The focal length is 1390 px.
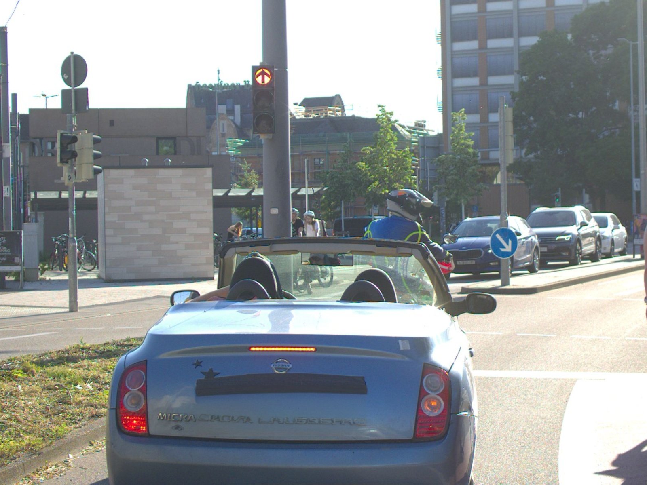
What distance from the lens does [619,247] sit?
4424cm

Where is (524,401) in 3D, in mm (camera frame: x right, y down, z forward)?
(1682, 1323, 11620)

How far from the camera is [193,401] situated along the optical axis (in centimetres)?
585

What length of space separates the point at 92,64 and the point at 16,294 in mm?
5779

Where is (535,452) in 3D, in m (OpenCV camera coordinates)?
(1.40, 1.38, 9.14)

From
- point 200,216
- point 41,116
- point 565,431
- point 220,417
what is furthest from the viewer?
point 41,116

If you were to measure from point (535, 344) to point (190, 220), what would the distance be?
19.2m

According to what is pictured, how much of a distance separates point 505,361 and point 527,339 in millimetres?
2552

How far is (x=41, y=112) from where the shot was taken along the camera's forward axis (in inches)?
2793

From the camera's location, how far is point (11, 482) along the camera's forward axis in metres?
7.60

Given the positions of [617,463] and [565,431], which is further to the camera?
[565,431]

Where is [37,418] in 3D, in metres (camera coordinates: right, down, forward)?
(-2.00, 1.22, 9.69)

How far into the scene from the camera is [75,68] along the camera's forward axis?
975 inches

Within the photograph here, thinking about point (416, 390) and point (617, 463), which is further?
point (617, 463)

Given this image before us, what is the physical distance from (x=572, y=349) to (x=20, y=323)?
383 inches

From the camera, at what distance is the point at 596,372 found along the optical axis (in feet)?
44.9

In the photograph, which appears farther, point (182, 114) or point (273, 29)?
point (182, 114)

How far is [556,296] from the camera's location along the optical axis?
2538cm

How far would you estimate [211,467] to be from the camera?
18.8 ft

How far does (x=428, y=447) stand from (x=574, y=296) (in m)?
19.4

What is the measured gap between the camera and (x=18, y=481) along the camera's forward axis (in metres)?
7.75

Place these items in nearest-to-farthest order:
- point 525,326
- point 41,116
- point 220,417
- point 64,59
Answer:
1. point 220,417
2. point 525,326
3. point 64,59
4. point 41,116

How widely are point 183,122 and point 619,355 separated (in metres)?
58.6
